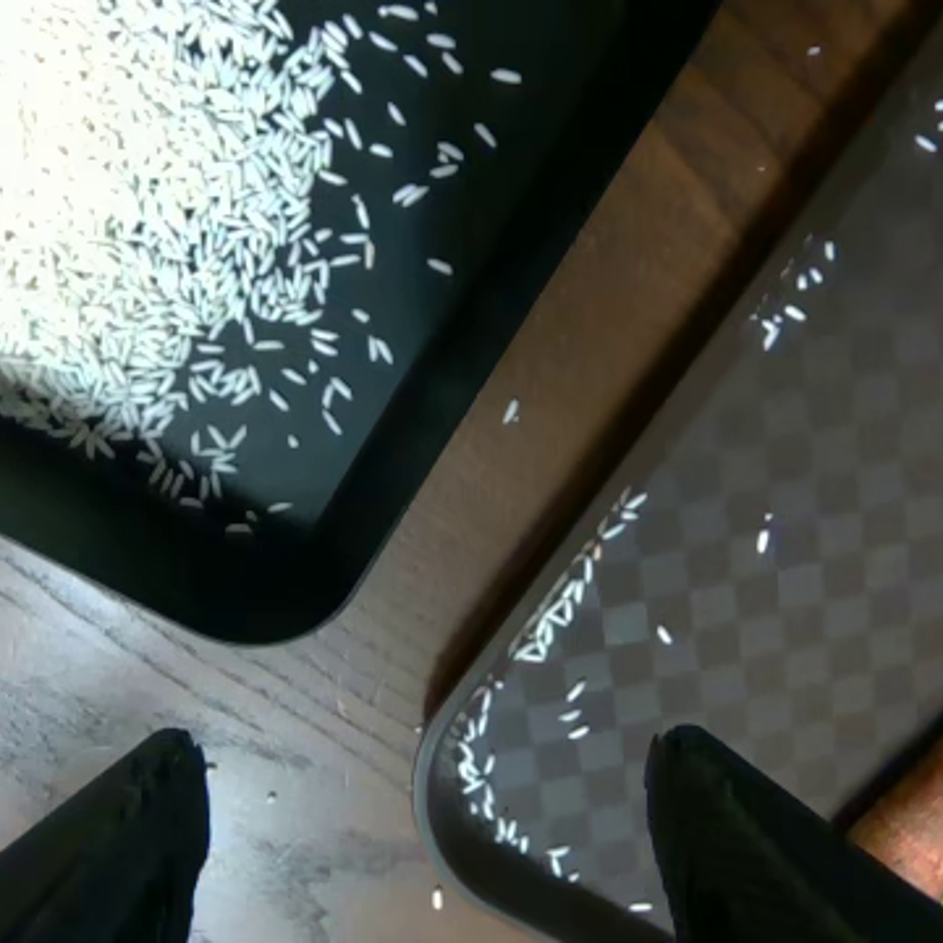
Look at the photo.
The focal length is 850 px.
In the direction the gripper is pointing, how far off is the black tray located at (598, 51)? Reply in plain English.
The remaining forward travel before the fingers are even with the black tray located at (598, 51) is 5.9 inches.

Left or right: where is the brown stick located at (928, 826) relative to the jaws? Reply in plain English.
To line up with the brown stick, the gripper must shift right.

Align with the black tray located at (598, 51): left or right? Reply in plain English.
For alignment with the black tray located at (598, 51), the direction of travel is right.

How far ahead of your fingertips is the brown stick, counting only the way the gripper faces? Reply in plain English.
The axial distance from the jaws to the brown stick is 3.7 inches.

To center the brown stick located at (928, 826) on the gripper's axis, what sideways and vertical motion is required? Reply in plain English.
In the end effector's frame, pointing the fingers straight at the brown stick located at (928, 826) calls for a shift of 5.5 inches right and 4.6 inches down.

